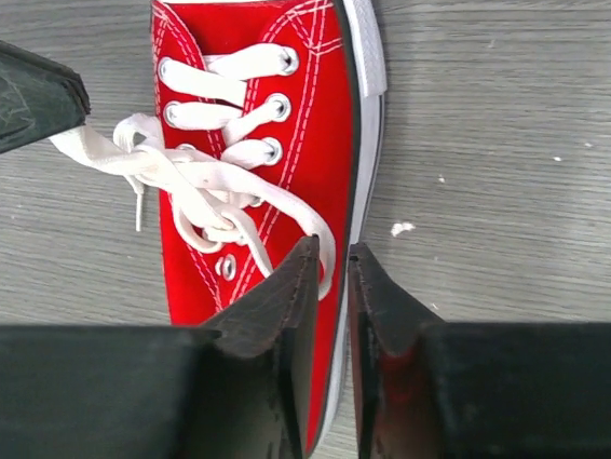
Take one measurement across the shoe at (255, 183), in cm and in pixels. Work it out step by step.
Physical size ~ 10.4 cm
Endpoints: (67, 153), (367, 202)
Size in pixels = sqrt((367 - 67)**2 + (202 - 153)**2) = 304 px
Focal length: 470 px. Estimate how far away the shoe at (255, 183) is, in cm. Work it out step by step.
Depth = focal length * physical size / size in pixels = 470 * 10.4 / 304 = 16.1 cm
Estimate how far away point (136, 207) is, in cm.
24.1
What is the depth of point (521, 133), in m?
0.18
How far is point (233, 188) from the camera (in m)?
0.15
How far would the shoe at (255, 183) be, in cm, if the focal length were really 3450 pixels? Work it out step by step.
Depth = focal length * physical size / size in pixels = 3450 * 10.4 / 304 = 118.0 cm
